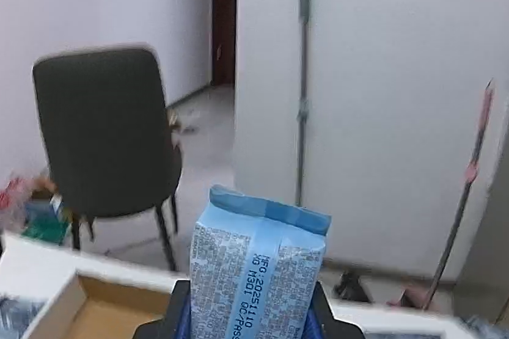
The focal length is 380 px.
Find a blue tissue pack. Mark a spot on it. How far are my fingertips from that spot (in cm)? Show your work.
Where the fingertips would meet: pixel (245, 298), depth ~ 12.9 cm
Blue tissue pack: pixel (256, 254), depth ~ 10.1 cm
Ahead = object depth - fingertip depth = 10.1 - 12.9 = -2.8 cm
Right of the fingertips ~ 0.3 cm
Down from the fingertips ~ -2.0 cm
Distance = sqrt(ahead**2 + right**2 + down**2) = sqrt((-2.8)**2 + 0.3**2 + (-2.0)**2) = 3.5 cm
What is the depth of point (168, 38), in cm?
309.0
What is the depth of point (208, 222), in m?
0.11
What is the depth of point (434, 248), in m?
1.30
